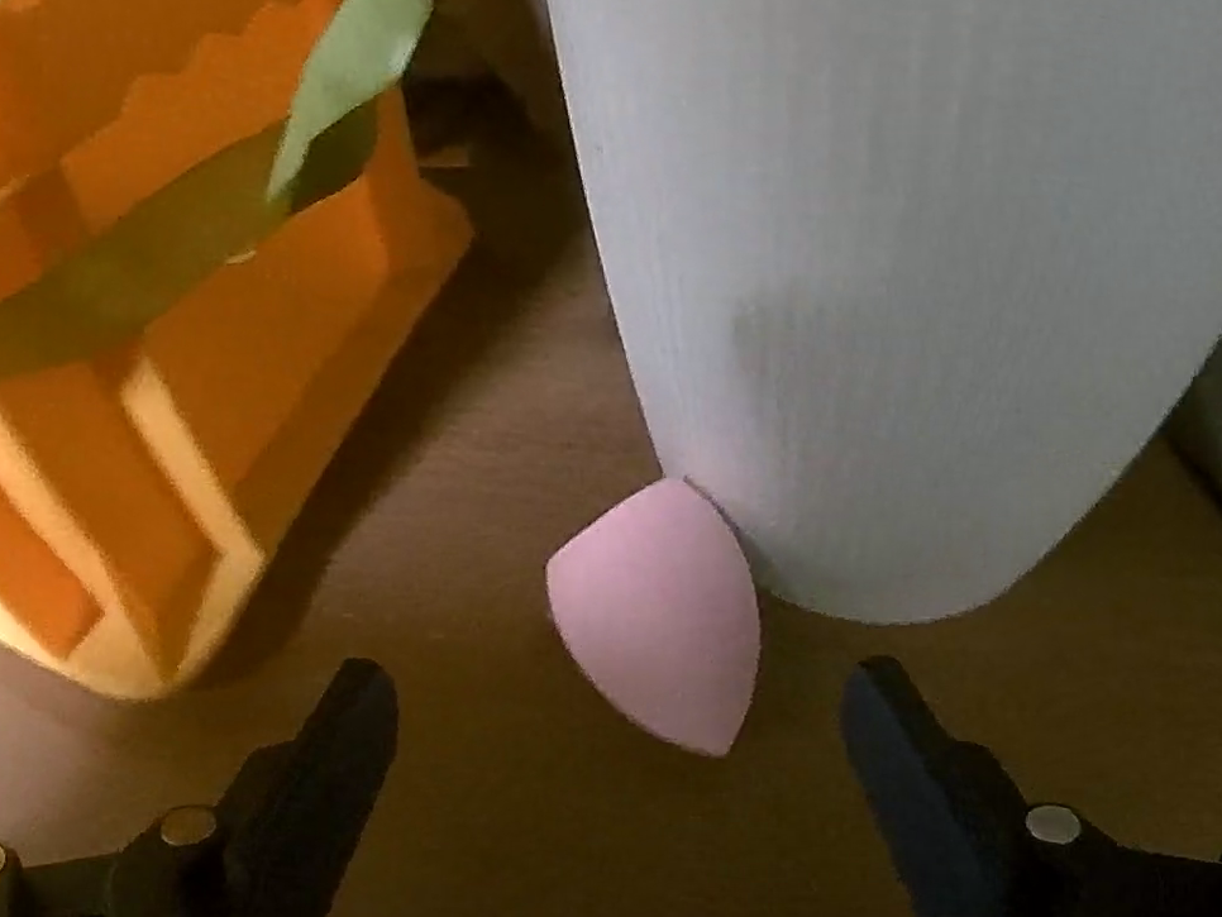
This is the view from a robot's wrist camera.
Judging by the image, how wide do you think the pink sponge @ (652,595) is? 1.4 inches
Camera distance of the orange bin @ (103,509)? 5.1 inches
